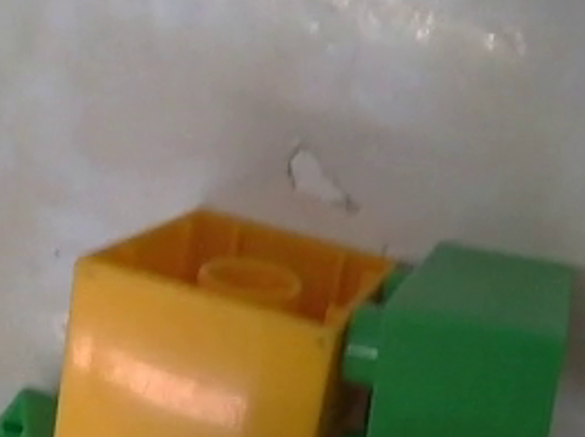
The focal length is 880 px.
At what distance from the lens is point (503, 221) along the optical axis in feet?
0.385

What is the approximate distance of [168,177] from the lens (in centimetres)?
13.3

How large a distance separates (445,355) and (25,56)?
3.27 inches

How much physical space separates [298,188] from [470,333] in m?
0.045

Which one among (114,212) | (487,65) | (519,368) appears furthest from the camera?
(114,212)

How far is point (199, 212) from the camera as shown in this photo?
130 millimetres

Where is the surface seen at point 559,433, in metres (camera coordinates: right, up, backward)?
(0.037, -0.030, -0.120)

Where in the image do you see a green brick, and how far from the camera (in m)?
(447,429), 0.090 m

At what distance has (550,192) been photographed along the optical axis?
114 mm

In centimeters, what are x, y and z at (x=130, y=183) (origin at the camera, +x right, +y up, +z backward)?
(-2.4, 0.5, -13.5)

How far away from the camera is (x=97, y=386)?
0.106 meters

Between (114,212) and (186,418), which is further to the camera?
(114,212)

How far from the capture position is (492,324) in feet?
0.287

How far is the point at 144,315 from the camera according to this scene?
0.336 ft

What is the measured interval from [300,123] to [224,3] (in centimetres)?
2.0

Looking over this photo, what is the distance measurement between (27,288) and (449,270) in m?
0.072

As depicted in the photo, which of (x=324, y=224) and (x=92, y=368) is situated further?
(x=324, y=224)

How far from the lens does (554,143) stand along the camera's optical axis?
113 millimetres
